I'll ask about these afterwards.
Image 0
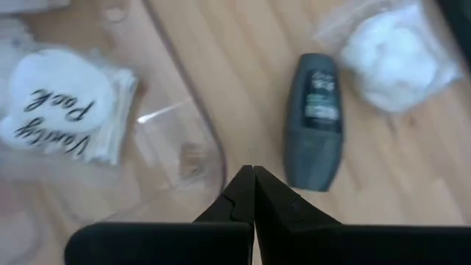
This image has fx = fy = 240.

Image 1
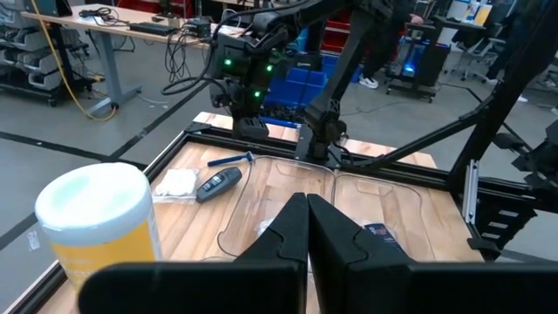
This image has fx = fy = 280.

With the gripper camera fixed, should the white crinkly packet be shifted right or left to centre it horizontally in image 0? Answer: Left.
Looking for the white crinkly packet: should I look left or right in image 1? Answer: Left.
